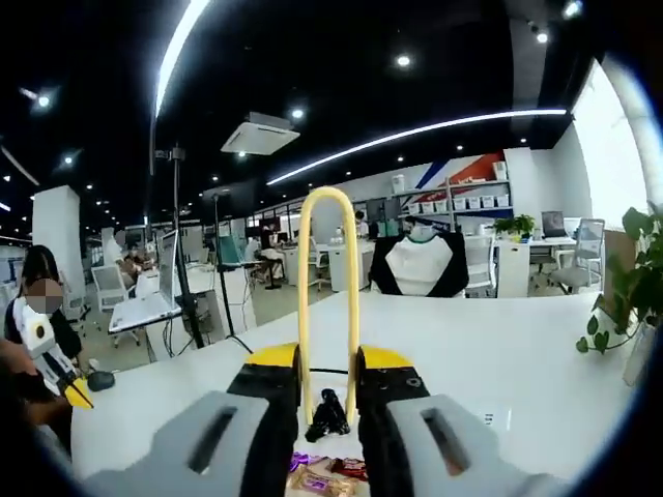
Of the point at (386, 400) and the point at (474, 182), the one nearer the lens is the point at (386, 400).
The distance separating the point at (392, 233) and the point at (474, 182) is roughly 2.21 metres.
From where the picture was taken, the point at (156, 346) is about 1.38 metres away.
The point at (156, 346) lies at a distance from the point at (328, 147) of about 4.30 metres.
